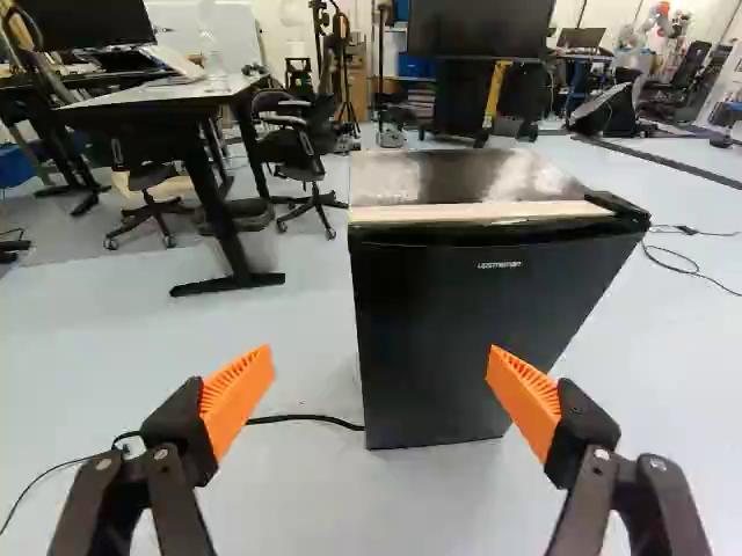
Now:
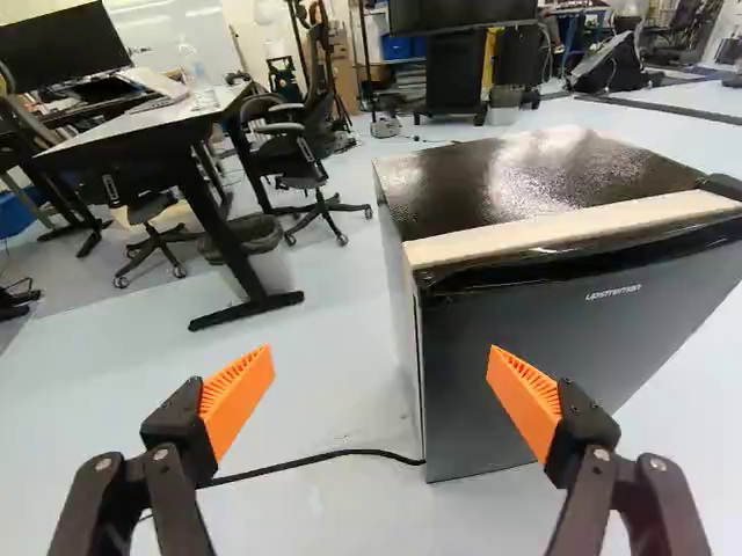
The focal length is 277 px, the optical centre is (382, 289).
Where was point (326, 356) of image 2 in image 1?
[297, 332]
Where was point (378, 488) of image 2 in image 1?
[323, 449]
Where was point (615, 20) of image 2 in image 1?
[616, 70]
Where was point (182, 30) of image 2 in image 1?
[208, 17]
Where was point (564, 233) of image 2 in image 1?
[475, 215]
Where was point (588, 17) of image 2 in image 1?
[594, 65]
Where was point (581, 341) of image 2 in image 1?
[490, 310]
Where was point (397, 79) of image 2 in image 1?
[408, 95]
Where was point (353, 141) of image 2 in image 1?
[357, 146]
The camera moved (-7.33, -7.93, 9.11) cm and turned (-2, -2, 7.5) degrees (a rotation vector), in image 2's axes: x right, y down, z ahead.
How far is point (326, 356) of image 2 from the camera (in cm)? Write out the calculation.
In image 1: (297, 332)
Lens distortion: small
Corrected for the turn = (297, 332) rotated by (2, 2, -7.5) degrees = (313, 332)
Disparity in y = 332 - 356 = -24 px
Pixels from centre = 332 - 289 = 43 px
Depth = (focal length * move down - pixels from centre * move ahead) / disparity = (277 * (-7.93) - 43 * 9.11) / (-24) = (-2196.61 - 391.73) / (-24) = -2588.34 / (-24) = 107.8 cm
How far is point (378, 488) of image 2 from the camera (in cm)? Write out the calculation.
In image 1: (323, 449)
Lens distortion: small
Corrected for the turn = (323, 449) rotated by (2, 2, -7.5) degrees = (354, 441)
Disparity in y = 441 - 488 = -47 px
Pixels from centre = 441 - 289 = 152 px
Depth = (focal length * move down - pixels from centre * move ahead) / disparity = (277 * (-7.93) - 152 * 9.11) / (-47) = (-2196.61 - 1384.72) / (-47) = -3581.33 / (-47) = 76.2 cm
